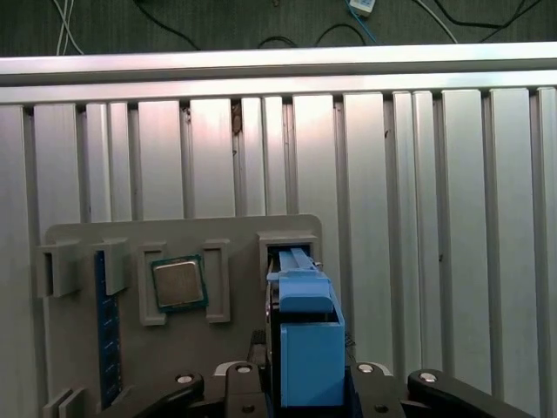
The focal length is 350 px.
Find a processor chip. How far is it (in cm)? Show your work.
Position in the image: (178, 283)
Edges: (175, 258), (183, 309)
Size in the image = sqrt((183 - 175)^2 + (309 - 258)^2) = 52 px
True size ≈ 3.8 cm
Depth = focal length * true size / size in the image = 350 * 3.8 / 52 = 25.6 cm
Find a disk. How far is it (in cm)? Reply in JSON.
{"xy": [306, 344], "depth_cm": 11.0}
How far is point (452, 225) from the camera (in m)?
0.276
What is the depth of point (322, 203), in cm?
27.2
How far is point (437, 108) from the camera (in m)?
0.280
